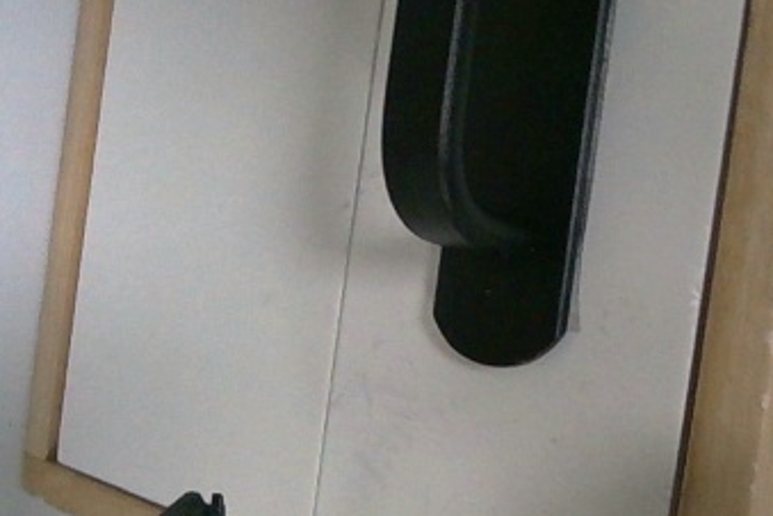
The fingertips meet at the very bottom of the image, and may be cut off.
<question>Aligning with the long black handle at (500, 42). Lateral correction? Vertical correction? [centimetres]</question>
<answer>0.4 to the left and 3.0 up</answer>
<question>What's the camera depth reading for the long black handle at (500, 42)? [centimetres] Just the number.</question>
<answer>15.1</answer>
